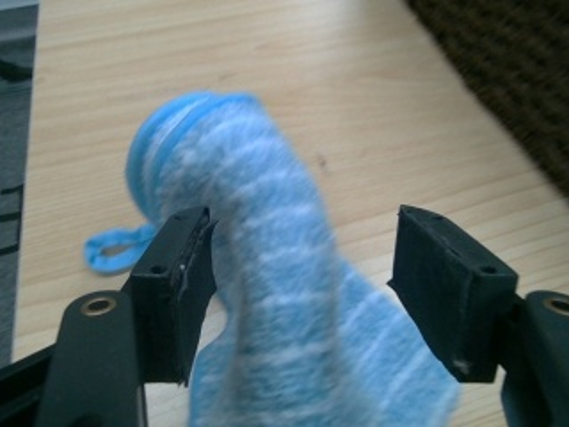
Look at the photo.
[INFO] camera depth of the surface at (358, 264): 7.6 in
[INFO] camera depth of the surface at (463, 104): 10.1 in
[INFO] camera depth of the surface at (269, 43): 11.3 in
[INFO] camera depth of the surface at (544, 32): 8.3 in
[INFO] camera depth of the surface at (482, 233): 8.1 in
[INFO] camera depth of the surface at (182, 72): 10.6 in
